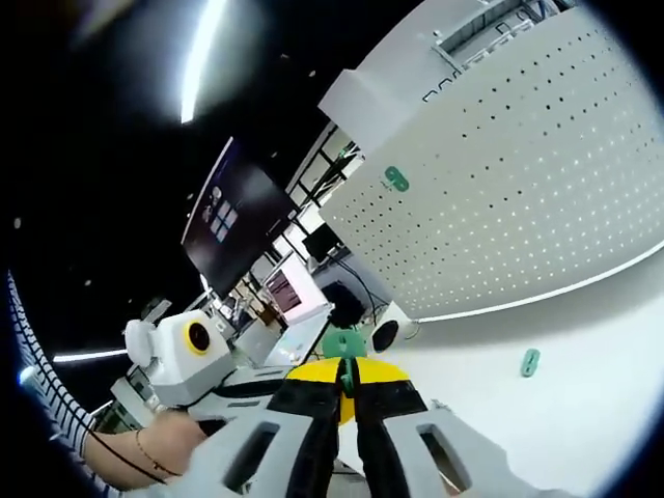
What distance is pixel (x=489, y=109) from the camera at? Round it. 18 centimeters.
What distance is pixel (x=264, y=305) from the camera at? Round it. 441 centimeters.
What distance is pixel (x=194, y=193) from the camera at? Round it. 256 centimeters.
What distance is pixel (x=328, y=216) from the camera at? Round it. 48 centimeters.
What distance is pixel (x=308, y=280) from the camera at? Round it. 76 centimeters.
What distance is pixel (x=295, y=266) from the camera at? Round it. 78 centimeters.
